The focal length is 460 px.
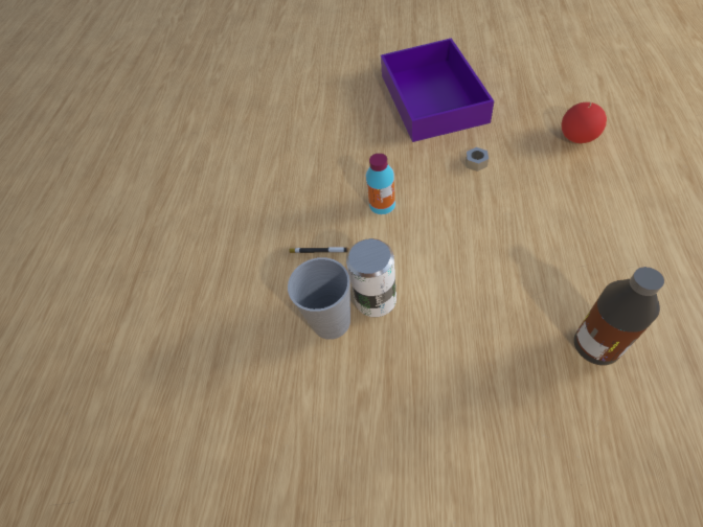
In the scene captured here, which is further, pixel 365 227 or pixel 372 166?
pixel 365 227

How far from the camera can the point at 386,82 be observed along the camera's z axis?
1.03 meters

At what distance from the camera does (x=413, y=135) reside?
2.989 feet

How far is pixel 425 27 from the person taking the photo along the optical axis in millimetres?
1157

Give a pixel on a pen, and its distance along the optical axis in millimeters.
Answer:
(318,250), 789 millimeters

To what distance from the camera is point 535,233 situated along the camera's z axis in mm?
766

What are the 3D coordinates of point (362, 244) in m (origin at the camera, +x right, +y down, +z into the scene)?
(0.015, -0.027, 0.643)

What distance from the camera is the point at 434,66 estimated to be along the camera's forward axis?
3.463 ft

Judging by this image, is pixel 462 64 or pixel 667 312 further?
pixel 462 64

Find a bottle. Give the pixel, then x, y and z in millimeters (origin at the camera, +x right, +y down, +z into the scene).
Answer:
[619, 317], at (312, 62, 536)

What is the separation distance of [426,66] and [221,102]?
19.13 inches

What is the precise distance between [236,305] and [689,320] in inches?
26.60

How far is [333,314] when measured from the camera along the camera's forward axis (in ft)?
2.03

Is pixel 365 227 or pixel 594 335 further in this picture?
pixel 365 227

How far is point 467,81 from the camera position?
0.98m

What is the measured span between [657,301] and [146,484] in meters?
0.68

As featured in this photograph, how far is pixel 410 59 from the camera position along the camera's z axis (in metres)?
1.04

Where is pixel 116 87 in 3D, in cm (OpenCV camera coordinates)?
(-60.1, -45.2, 116.9)

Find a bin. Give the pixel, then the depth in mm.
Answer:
(435, 90), 1006 mm

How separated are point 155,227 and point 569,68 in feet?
3.05

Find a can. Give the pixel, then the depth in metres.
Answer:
(372, 276), 0.614 metres
